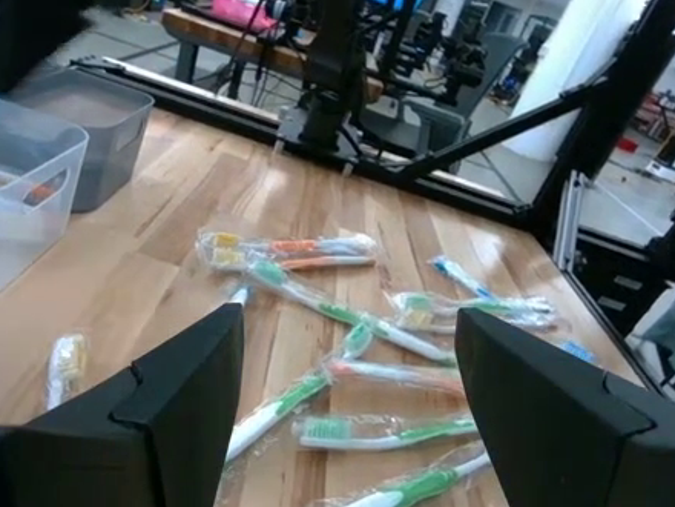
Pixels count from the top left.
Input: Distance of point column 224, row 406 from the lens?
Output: 9.0 centimeters.
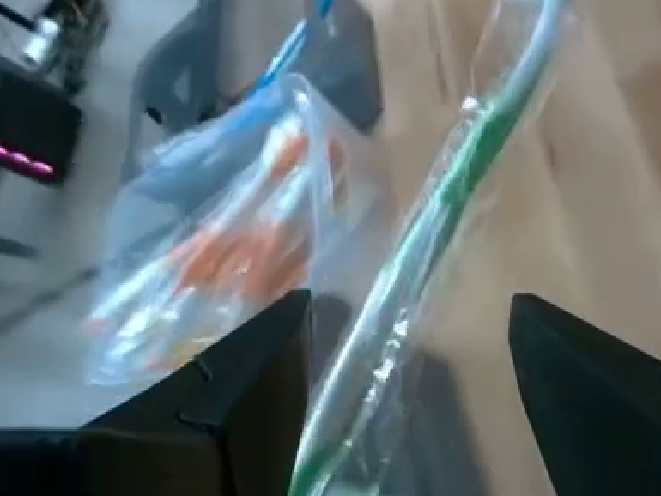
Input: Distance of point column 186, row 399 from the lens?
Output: 6.7 centimeters.
